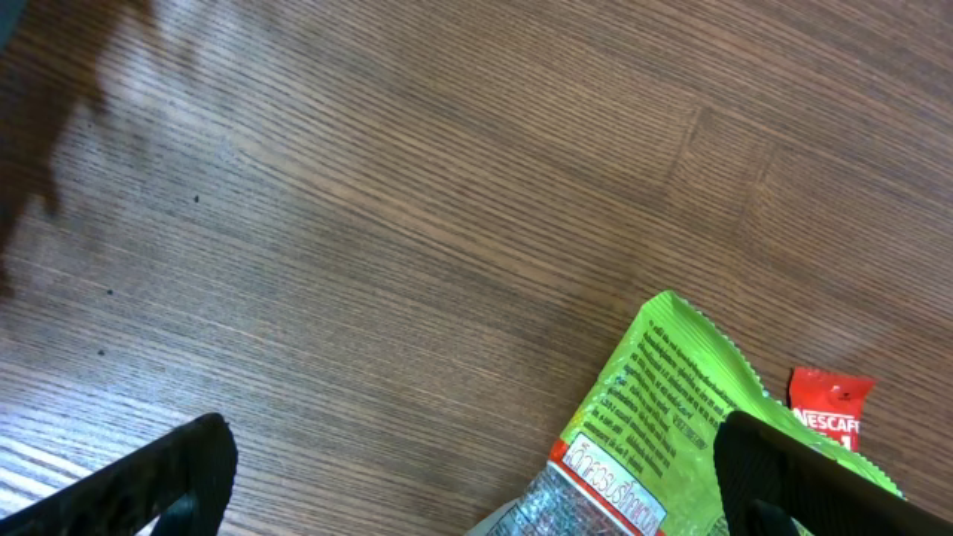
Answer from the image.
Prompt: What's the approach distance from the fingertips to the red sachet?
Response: 88 mm

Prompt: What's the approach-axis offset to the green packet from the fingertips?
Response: 51 mm

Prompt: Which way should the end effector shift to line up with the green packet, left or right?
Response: Right

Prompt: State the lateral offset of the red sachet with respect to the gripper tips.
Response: 148 mm to the right

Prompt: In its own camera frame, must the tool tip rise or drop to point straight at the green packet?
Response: Down

